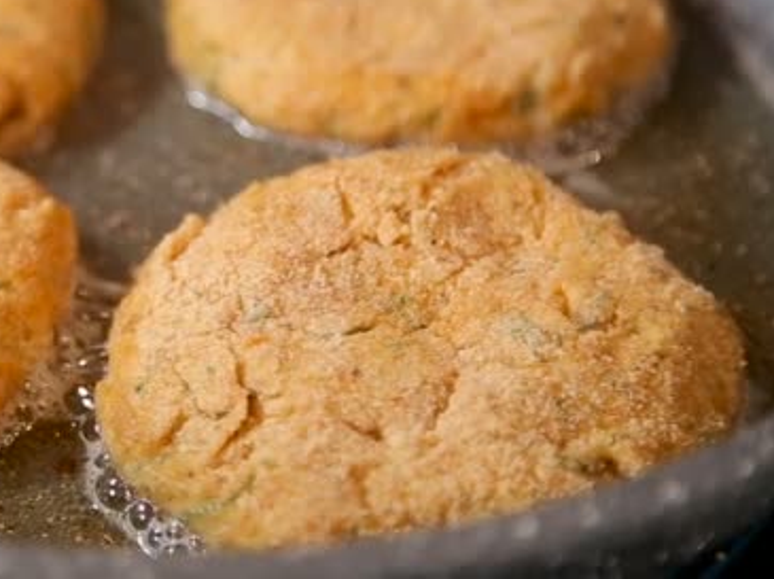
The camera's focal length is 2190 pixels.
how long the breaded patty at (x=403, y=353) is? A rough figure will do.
About 82 millimetres

